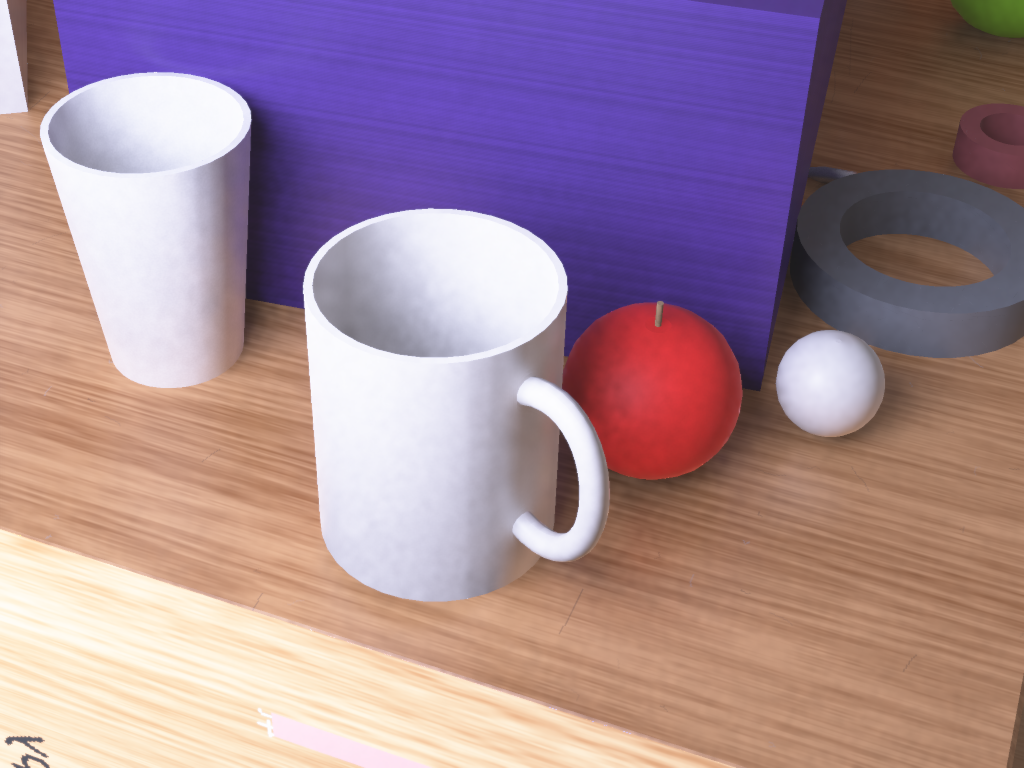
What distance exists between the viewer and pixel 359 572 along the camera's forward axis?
0.573m

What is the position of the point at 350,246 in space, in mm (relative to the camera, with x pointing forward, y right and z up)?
(557, -57, 48)

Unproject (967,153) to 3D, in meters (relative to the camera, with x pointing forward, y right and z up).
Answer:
(0.796, 0.228, 0.115)

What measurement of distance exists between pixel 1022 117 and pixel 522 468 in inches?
15.94

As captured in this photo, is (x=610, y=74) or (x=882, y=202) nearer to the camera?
(x=610, y=74)

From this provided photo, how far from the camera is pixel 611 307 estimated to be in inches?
25.89

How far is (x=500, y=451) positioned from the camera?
53.2 cm

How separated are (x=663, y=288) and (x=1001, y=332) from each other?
155mm

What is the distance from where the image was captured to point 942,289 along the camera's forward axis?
683mm

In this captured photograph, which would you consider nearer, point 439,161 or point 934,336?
point 439,161

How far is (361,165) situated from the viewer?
64.6 centimetres

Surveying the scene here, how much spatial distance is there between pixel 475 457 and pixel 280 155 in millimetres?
191

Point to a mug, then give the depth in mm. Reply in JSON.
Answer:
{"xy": [446, 429], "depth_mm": 517}

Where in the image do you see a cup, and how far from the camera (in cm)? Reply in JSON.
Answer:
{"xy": [158, 222], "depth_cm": 59.5}

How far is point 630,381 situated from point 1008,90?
15.81 inches

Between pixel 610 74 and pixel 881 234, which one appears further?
pixel 881 234

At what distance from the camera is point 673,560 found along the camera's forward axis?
0.588 metres

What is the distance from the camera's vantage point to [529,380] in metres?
0.519

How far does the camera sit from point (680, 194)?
2.020 ft
